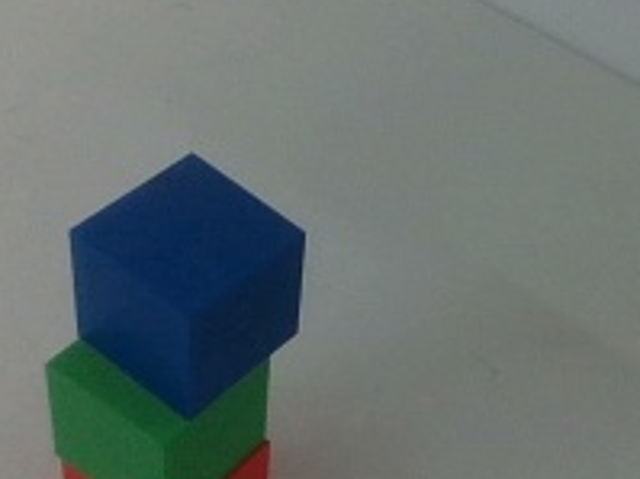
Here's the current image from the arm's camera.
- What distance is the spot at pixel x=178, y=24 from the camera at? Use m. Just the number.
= 0.753
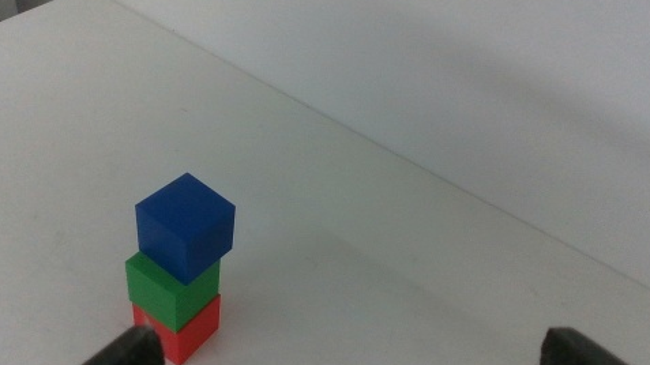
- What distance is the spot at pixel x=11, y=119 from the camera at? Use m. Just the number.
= 0.682
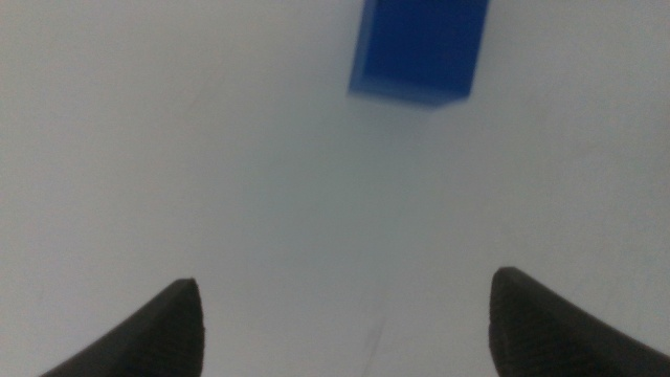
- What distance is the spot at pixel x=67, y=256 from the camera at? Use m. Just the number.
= 0.243
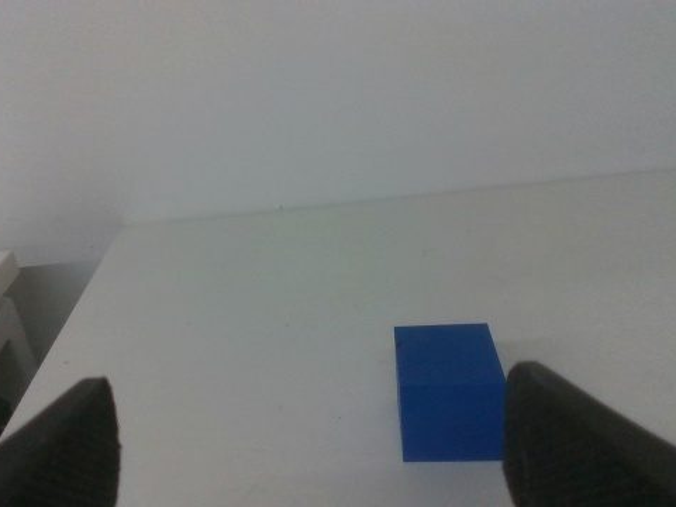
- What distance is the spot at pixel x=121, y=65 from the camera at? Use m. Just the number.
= 0.578
